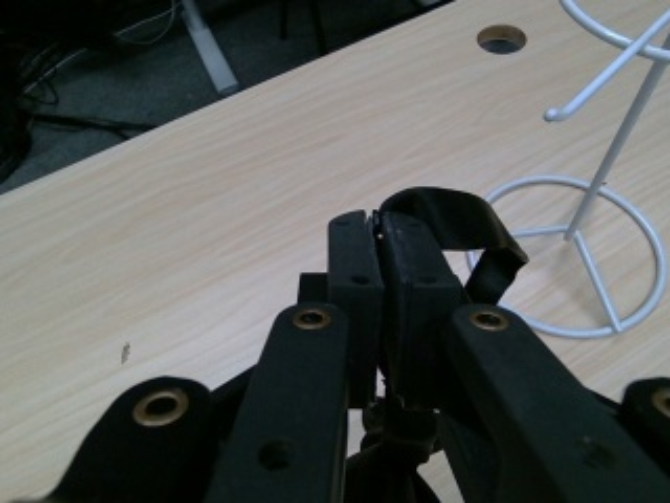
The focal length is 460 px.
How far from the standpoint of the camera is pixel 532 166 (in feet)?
1.235

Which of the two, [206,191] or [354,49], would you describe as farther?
[354,49]

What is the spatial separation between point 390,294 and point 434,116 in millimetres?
363

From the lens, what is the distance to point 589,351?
29.5 centimetres

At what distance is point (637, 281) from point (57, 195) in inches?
19.42

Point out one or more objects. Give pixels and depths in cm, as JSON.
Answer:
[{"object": "black strap", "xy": [463, 227], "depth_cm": 12.4}]

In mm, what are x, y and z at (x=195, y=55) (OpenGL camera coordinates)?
(-482, 678, -1578)

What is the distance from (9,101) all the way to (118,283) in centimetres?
148.3

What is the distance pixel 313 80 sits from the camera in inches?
18.40

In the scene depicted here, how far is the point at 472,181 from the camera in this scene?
37.7 centimetres

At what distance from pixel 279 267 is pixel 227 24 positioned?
5.124ft

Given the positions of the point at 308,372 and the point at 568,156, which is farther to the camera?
the point at 568,156

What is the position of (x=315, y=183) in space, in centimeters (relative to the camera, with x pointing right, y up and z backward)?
(-1.7, 5.9, -39.6)

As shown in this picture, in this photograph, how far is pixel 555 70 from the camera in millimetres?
432

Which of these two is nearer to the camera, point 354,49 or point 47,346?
point 47,346

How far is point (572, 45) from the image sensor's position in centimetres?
44.8

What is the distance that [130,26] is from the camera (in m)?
1.703

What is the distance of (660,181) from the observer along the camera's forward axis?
35.4cm
